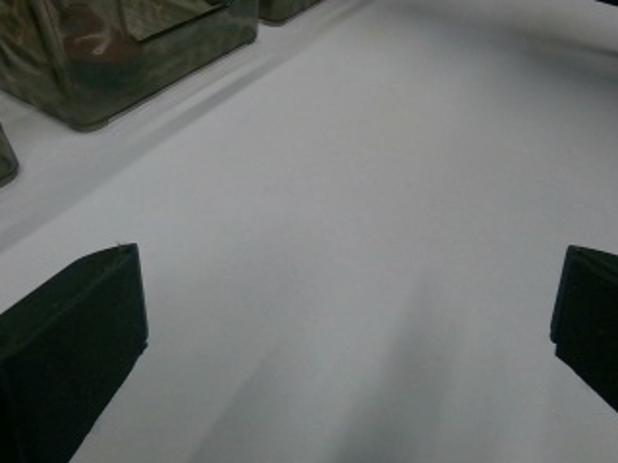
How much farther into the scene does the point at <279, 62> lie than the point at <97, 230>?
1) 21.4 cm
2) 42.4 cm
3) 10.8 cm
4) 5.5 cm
3)
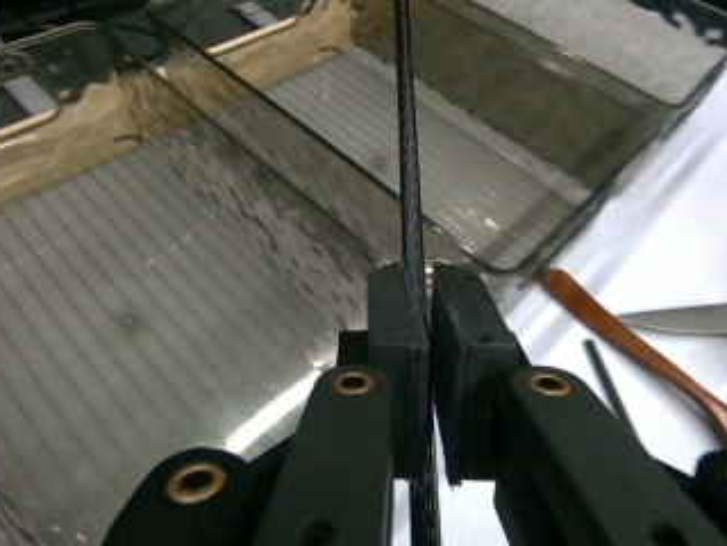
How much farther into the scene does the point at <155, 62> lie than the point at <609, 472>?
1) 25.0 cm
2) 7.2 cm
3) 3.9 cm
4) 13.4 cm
1)
